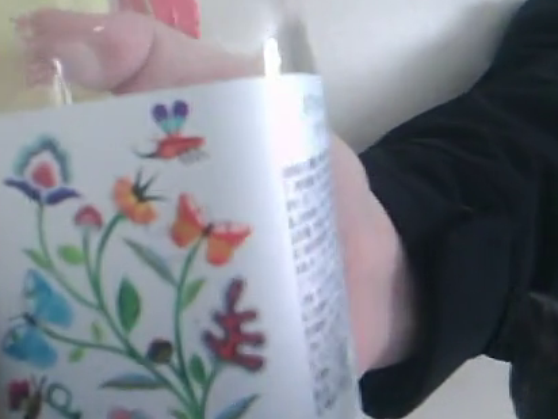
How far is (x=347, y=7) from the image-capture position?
33.2 centimetres

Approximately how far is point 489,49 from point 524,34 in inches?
1.73

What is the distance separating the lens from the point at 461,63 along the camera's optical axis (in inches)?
15.48

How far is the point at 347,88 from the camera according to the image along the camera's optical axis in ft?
1.08

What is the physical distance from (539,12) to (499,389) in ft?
0.71

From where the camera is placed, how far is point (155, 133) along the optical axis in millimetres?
89

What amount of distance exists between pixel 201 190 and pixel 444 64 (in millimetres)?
321

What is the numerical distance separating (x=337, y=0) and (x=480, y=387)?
0.750ft

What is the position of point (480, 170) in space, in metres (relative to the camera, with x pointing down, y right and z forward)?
(-0.015, 0.074, 0.248)

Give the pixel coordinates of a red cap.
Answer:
(155, 2)

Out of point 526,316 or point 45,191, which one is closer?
point 45,191

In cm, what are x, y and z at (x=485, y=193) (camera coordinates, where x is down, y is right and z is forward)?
(-0.6, 7.5, 24.5)

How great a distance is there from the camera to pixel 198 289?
0.304ft

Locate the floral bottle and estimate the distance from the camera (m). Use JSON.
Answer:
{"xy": [163, 300], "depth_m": 0.092}

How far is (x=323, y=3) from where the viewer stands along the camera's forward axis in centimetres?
32.1

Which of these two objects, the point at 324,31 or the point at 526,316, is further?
the point at 324,31

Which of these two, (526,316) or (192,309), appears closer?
(192,309)

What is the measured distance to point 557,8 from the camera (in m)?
0.37

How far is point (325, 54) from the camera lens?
321 mm
